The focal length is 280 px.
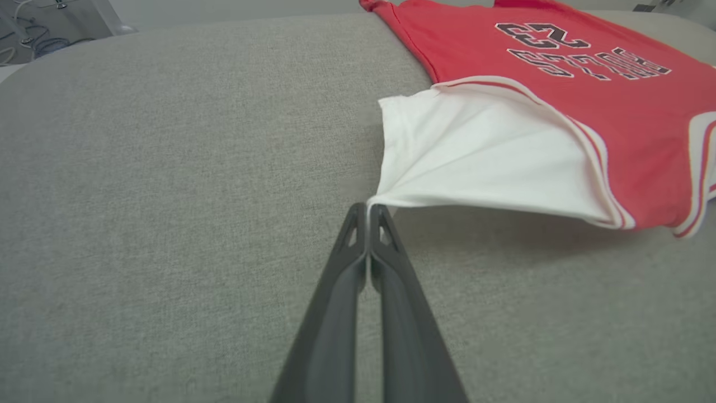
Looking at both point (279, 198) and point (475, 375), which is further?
point (279, 198)

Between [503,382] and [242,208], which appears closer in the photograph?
[503,382]

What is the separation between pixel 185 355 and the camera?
0.14 meters

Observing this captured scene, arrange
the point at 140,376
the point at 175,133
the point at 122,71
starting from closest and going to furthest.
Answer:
the point at 140,376, the point at 175,133, the point at 122,71

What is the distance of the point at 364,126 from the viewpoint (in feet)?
0.71

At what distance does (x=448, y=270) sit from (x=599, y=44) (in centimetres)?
35.5

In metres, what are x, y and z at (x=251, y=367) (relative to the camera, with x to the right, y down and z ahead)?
(-0.053, 0.089, 0.135)

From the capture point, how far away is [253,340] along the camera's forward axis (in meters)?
0.14

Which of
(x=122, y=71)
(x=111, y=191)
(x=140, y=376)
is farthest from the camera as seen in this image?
(x=122, y=71)

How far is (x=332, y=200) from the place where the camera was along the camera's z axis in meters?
0.18

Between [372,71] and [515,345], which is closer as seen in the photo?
[515,345]

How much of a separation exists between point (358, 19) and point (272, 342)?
334mm

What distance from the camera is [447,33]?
0.972 ft

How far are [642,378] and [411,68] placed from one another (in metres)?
0.28

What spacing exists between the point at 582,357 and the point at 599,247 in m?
0.07

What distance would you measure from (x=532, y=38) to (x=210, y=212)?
0.37m

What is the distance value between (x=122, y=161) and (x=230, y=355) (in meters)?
0.16

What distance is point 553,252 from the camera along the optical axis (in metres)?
0.17

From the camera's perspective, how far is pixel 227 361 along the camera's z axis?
13.5 centimetres

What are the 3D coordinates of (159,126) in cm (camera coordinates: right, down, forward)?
(-15.4, -5.1, 20.9)

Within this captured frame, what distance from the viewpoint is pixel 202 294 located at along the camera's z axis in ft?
0.49

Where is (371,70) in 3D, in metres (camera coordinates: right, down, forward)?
(0.014, -0.113, 0.255)

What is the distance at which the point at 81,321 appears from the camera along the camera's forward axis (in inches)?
5.45
